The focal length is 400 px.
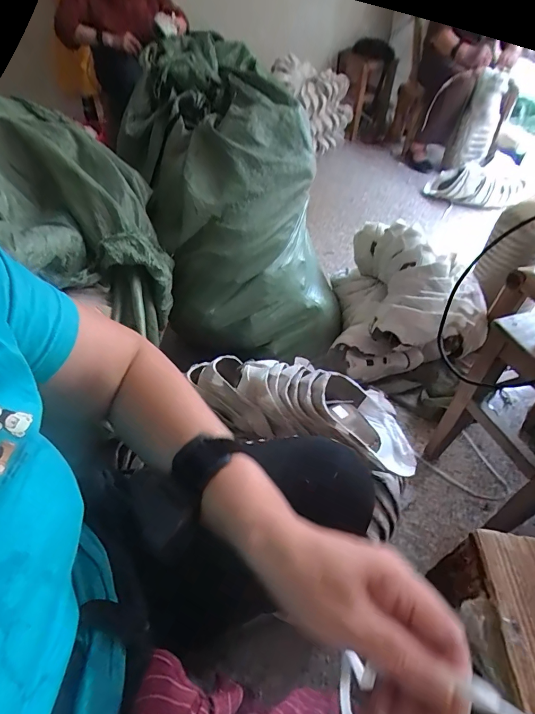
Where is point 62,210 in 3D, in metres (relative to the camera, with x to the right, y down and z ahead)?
(-0.372, -0.266, 0.729)

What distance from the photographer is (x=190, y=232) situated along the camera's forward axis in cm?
82.1

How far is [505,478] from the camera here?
36.21 inches

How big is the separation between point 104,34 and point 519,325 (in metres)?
2.019

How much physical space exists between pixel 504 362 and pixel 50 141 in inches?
34.47

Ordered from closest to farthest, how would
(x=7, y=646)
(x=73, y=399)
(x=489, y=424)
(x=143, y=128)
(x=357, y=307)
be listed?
(x=7, y=646) → (x=73, y=399) → (x=489, y=424) → (x=143, y=128) → (x=357, y=307)

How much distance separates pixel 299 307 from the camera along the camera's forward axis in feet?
3.232

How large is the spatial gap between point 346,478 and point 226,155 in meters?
0.690

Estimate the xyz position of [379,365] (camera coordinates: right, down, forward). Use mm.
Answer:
(286, 22, 1030)

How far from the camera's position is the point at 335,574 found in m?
0.234

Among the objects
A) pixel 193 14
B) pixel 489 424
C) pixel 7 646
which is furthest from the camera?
pixel 193 14

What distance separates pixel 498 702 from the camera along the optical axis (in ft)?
0.661

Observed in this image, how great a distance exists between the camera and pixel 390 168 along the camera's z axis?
7.671ft

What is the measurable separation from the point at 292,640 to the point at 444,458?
52.1 centimetres

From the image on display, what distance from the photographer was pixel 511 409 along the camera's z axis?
3.438 ft

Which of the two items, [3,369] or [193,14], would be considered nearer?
[3,369]

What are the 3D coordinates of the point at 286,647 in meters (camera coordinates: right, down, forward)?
(0.031, 0.465, 0.645)

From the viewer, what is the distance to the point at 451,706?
210mm

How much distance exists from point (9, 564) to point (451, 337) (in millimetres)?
1016

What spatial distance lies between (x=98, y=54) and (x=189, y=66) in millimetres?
1241

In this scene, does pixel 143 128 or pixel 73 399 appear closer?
pixel 73 399

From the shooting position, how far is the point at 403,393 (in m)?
1.058

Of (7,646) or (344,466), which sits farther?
(344,466)
